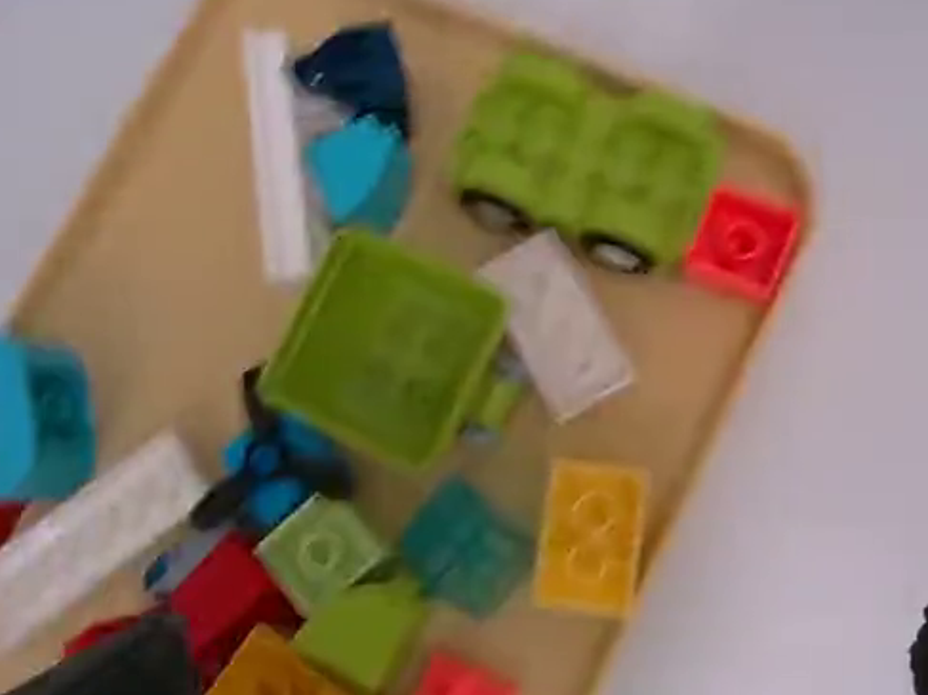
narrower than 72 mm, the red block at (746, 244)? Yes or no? yes
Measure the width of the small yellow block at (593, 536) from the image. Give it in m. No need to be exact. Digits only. 0.03
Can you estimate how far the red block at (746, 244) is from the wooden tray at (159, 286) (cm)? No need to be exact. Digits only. 23
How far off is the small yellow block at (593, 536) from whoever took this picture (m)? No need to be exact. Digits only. 0.25
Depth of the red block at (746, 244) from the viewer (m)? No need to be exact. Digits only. 0.26
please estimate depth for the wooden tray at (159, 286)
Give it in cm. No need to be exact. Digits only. 30
